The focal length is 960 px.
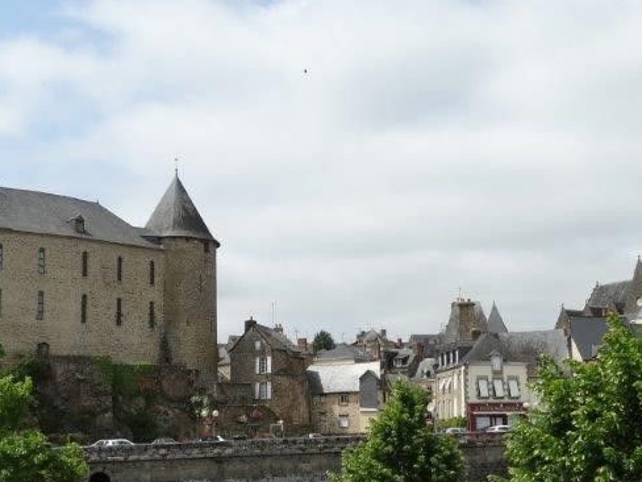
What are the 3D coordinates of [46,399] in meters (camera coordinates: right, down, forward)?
(-16.40, 9.48, 56.80)

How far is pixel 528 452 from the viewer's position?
9823mm

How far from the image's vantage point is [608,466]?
877 centimetres

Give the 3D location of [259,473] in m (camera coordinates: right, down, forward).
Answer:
(-3.25, 12.32, 50.41)

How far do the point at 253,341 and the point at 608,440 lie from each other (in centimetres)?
6249

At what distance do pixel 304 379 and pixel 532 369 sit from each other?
54.9 feet

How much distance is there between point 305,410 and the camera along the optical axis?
7218cm

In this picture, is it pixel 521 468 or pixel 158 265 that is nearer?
pixel 521 468

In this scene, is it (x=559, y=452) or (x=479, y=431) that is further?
(x=479, y=431)

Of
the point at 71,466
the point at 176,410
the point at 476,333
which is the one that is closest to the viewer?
the point at 71,466

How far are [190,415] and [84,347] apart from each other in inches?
322

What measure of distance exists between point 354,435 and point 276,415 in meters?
10.2

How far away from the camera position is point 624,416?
29.3ft

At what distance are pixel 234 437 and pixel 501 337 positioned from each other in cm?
2060

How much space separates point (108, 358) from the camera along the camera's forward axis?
6118 cm

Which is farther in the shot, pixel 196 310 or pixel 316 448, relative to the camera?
pixel 196 310

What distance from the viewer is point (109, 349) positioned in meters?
63.0

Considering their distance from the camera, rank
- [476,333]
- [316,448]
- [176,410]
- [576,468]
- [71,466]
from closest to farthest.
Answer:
[576,468]
[71,466]
[316,448]
[176,410]
[476,333]

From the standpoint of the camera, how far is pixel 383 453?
14.5 m

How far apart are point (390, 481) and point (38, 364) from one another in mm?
46659

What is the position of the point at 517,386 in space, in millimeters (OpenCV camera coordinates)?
(13376, 9916, 65370)

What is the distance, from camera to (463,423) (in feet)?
212

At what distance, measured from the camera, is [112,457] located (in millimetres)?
47553
